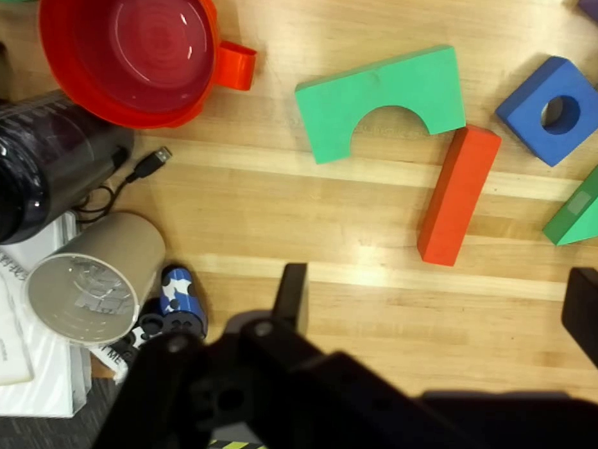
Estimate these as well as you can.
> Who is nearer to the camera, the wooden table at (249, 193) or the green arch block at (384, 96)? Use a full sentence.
Comparing the wooden table at (249, 193) and the green arch block at (384, 96), the smaller distance from the camera belongs to the green arch block.
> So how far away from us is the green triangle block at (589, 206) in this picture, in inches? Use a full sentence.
The range from the camera to the green triangle block at (589, 206) is 19.6 in.
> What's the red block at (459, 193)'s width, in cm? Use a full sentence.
The width across the red block at (459, 193) works out to 4.7 cm.
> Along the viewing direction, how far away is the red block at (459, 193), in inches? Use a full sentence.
The camera is separated from the red block at (459, 193) by 18.9 in.
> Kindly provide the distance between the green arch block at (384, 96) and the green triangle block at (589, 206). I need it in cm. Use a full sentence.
Between the green arch block at (384, 96) and the green triangle block at (589, 206), the distance is 25.0 cm.
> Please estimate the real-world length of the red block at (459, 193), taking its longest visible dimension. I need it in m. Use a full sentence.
Physically, the red block at (459, 193) is about 0.151 m in length.
